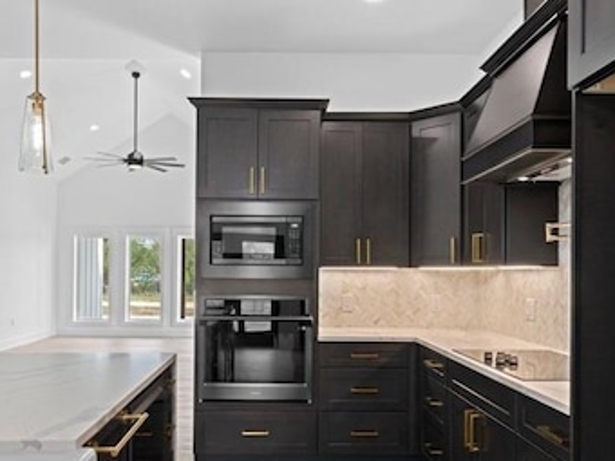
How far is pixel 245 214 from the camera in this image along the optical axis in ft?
14.7

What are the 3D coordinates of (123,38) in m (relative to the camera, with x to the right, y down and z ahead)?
(-1.41, -1.45, 4.99)

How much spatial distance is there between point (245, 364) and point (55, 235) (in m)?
8.78

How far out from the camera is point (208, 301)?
4.43 meters

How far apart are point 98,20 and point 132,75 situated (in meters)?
4.11

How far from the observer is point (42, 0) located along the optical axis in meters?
4.32

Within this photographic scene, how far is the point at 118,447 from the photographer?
185 cm

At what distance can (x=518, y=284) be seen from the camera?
4168 mm

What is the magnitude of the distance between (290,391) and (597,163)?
3015mm

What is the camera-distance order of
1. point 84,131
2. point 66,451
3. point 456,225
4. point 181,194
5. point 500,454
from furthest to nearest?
point 181,194 > point 84,131 > point 456,225 > point 500,454 > point 66,451

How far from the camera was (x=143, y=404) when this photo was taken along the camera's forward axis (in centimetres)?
245

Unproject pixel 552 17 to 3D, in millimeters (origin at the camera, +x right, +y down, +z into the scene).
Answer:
(920, -798, 2547)

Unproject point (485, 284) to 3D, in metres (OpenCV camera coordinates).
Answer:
(1.30, 0.40, 4.77)

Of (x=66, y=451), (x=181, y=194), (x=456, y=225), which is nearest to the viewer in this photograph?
(x=66, y=451)

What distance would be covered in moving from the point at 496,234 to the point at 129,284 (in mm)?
9685

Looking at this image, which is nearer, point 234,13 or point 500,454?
point 500,454

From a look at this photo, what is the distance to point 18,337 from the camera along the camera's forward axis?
10289 mm

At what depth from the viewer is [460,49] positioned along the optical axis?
16.8 feet

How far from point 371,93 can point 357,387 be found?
2309 millimetres

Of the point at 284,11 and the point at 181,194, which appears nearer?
the point at 284,11

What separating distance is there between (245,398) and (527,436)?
2313 millimetres

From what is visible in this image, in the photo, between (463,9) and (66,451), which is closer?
(66,451)

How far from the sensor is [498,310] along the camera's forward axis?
4.50 meters
